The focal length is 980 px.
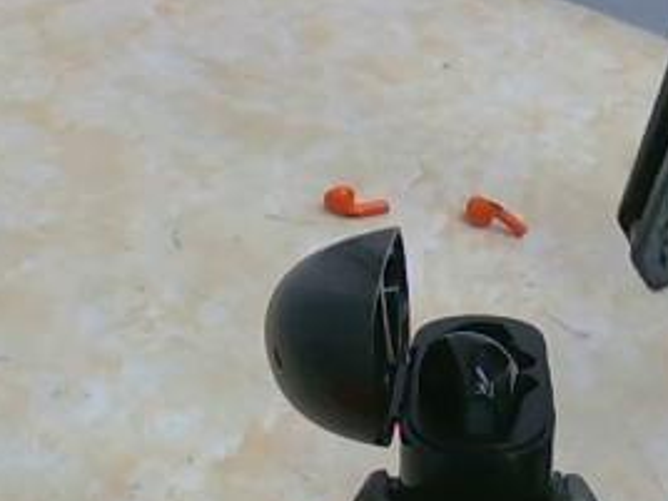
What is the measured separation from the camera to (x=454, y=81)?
0.622 m

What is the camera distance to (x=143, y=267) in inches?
17.60

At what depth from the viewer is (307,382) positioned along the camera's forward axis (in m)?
0.121

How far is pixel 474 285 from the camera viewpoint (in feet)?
1.500

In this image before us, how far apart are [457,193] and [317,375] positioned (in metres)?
0.409

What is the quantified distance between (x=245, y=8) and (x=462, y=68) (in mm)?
147

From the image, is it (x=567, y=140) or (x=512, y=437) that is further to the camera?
(x=567, y=140)

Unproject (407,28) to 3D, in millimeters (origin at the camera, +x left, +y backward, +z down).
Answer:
(-51, -675, -147)

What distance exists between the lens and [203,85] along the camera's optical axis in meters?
0.585

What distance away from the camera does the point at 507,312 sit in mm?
443

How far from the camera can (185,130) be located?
1.780 feet

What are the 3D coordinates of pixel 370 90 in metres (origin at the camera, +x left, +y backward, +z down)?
(-0.023, -0.600, -0.094)

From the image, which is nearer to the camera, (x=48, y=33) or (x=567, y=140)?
(x=567, y=140)

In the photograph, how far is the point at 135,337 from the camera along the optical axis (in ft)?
1.347

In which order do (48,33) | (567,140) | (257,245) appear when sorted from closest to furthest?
(257,245) → (567,140) → (48,33)

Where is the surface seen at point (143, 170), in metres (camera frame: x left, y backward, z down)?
(0.092, -0.510, -0.038)

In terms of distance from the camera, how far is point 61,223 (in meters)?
0.469

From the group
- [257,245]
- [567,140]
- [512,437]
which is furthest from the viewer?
[567,140]

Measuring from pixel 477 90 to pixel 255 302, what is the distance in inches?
9.87

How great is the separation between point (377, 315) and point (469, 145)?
0.450 m

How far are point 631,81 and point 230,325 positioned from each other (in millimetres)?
363

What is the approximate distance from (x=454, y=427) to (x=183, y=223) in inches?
14.52
